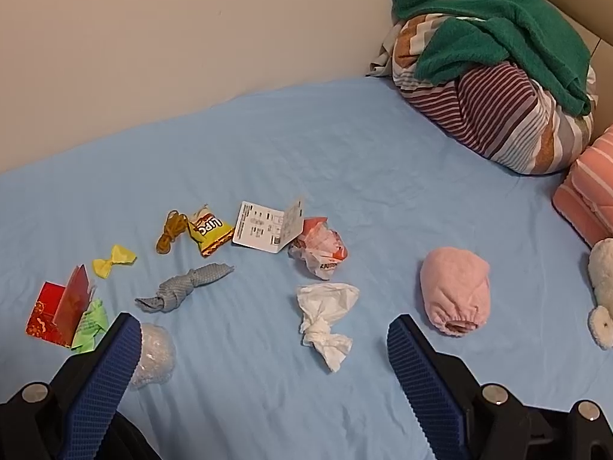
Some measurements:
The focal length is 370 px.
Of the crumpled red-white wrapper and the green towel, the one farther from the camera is the green towel.
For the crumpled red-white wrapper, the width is 2.6 in.
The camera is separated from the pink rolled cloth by 17.1 in.
